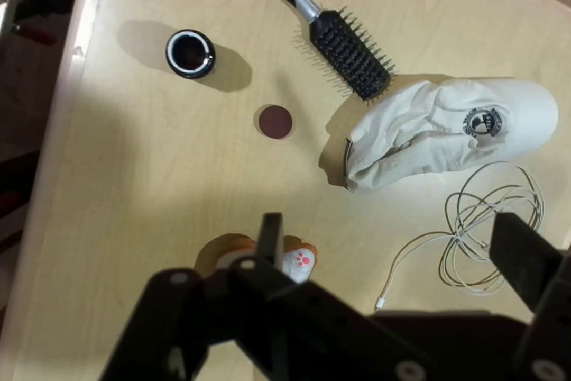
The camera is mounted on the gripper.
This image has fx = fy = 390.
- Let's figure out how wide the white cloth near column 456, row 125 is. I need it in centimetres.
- 12 centimetres.
